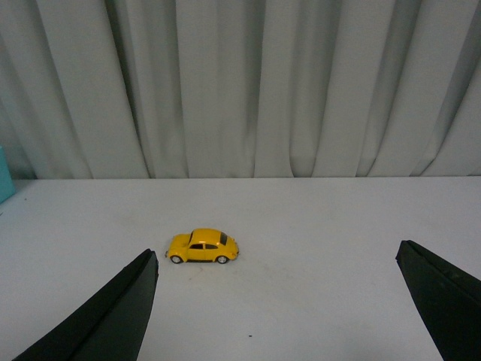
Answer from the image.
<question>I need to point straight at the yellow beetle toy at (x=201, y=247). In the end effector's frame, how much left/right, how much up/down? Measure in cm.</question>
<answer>left 6 and down 21</answer>
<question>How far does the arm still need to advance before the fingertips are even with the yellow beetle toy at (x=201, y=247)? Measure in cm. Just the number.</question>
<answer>24</answer>
